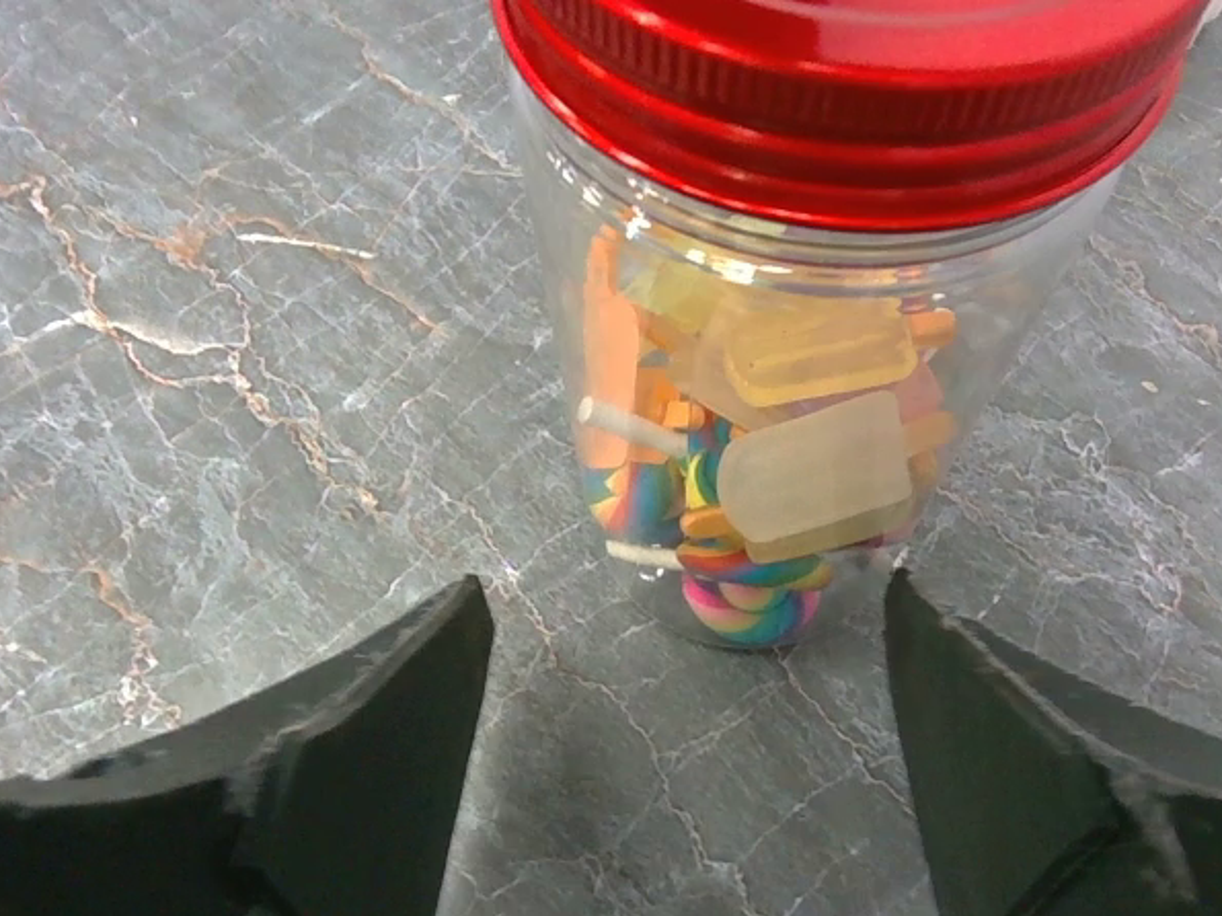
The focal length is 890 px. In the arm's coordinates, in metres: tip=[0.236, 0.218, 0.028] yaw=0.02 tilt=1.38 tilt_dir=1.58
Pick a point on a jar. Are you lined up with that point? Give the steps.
Jar: at (822, 169)
Where the gripper would land if lowered straight down: (684, 595)
Error right in the picture: about 0.007 m
Error up in the picture: about -0.002 m
Picture right, in the arm's axes = (cos(yaw), sin(yaw)) = (cos(0.02), sin(0.02)) = (1.000, 0.020)
Picture up, in the arm's axes = (-sin(yaw), cos(yaw)) = (-0.020, 1.000)
Move = error right * picture right + error up * picture up = 0.007 * (1.000, 0.020) + (-0.002) * (-0.020, 1.000) = (0.007, -0.002) m
Target = tip + move = (0.236, 0.218) + (0.007, -0.002) = (0.243, 0.216) m
Distance to move = sqrt(0.007^2 + (-0.002)^2) = 0.007 m
Lined up (within 0.02 m)? 0.007 < 0.02, so yes
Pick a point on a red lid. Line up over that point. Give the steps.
Red lid: at (841, 113)
Where the gripper would land if lowered straight down: (684, 595)
Error right in the picture: about 0.007 m
Error up in the picture: about -0.002 m
Picture right, in the arm's axes = (cos(yaw), sin(yaw)) = (cos(0.02), sin(0.02)) = (1.000, 0.020)
Picture up, in the arm's axes = (-sin(yaw), cos(yaw)) = (-0.020, 1.000)
Move = error right * picture right + error up * picture up = 0.007 * (1.000, 0.020) + (-0.002) * (-0.020, 1.000) = (0.007, -0.002) m
Target = tip + move = (0.236, 0.218) + (0.007, -0.002) = (0.243, 0.216) m
Distance to move = sqrt(0.007^2 + (-0.002)^2) = 0.007 m
Already lined up (within 0.02 m)? 0.007 < 0.02, so yes
